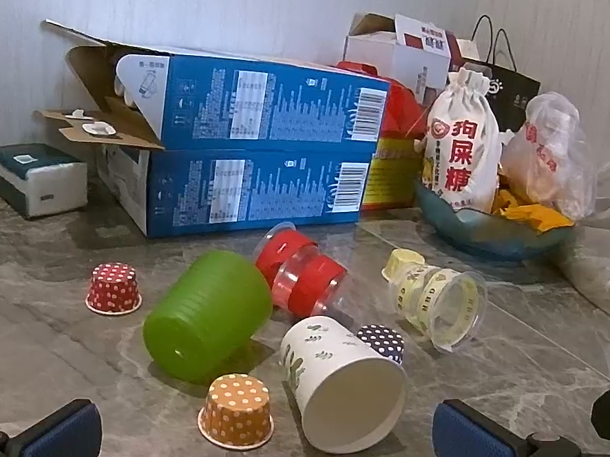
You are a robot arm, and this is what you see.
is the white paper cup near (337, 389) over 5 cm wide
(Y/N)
Y
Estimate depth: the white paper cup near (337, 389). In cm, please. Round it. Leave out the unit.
29
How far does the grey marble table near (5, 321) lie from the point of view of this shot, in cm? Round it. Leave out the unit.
39
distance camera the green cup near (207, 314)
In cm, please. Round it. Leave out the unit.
35
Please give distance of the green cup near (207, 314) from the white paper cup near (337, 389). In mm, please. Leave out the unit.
105
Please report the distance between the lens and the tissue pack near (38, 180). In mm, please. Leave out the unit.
566
